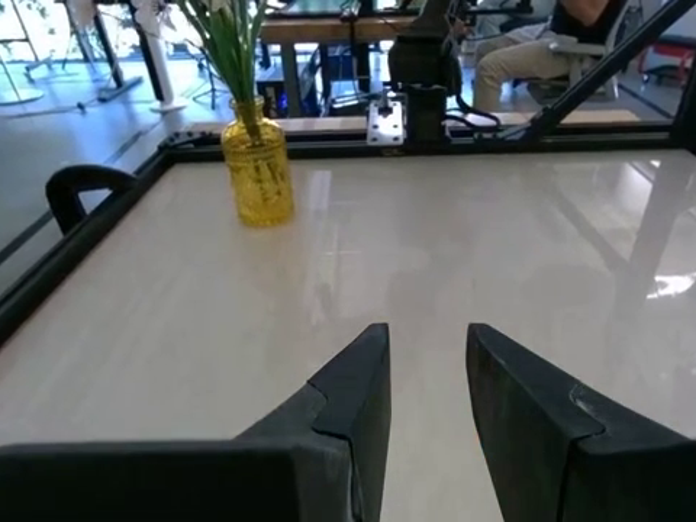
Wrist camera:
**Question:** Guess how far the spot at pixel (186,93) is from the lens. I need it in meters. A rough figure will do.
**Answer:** 3.83 meters

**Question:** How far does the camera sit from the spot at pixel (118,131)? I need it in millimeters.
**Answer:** 3361 millimeters

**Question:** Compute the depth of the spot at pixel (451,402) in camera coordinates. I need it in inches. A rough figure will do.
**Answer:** 12 inches

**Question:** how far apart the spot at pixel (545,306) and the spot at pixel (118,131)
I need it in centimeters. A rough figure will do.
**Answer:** 358 centimeters

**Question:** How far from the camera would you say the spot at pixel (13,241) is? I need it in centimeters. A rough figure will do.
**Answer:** 221 centimeters

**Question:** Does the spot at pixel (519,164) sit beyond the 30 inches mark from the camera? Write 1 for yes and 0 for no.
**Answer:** 0

